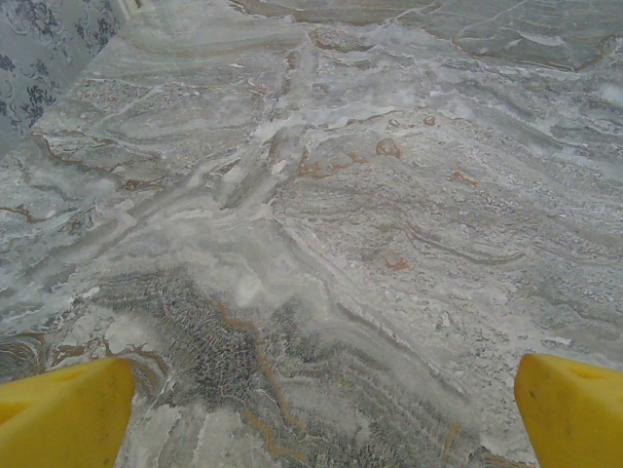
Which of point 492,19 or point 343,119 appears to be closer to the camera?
point 343,119

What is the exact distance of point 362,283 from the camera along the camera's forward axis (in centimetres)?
16.4

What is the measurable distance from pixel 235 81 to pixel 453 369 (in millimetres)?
226

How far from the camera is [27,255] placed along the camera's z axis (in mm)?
189

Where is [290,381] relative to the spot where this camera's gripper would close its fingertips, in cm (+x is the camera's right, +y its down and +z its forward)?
(-1.1, 2.0, 5.0)

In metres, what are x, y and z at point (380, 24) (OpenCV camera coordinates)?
(0.049, -0.162, 0.293)

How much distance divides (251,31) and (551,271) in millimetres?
275

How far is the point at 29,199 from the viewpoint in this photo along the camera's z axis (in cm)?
21.2

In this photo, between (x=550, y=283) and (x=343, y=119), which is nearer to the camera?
(x=550, y=283)

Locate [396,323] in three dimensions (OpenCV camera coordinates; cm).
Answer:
(3.2, 3.5, 15.3)

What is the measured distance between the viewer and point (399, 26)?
0.951 ft

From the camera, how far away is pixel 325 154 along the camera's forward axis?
21.3cm

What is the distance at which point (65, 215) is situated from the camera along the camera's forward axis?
202 mm

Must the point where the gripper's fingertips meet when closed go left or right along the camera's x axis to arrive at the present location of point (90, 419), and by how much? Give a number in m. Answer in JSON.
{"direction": "left", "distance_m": 0.048}

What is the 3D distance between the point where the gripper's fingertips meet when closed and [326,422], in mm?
51

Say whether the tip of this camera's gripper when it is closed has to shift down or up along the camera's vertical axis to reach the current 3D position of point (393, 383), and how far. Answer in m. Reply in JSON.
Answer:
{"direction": "down", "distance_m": 0.019}

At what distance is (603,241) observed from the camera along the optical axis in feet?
0.546

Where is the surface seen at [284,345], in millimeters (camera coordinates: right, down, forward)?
(-12, 44, 151)

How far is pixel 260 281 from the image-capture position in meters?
0.169

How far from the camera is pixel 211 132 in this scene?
0.233 m

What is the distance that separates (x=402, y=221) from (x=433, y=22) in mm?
195

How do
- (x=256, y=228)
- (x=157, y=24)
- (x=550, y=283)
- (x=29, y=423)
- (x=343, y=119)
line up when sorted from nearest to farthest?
(x=29, y=423) < (x=550, y=283) < (x=256, y=228) < (x=343, y=119) < (x=157, y=24)

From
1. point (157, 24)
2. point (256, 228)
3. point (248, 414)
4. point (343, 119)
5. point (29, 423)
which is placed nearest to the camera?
point (29, 423)

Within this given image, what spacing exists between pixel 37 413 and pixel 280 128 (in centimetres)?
19.2

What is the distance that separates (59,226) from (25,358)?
0.232ft

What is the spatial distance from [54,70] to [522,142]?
0.372m
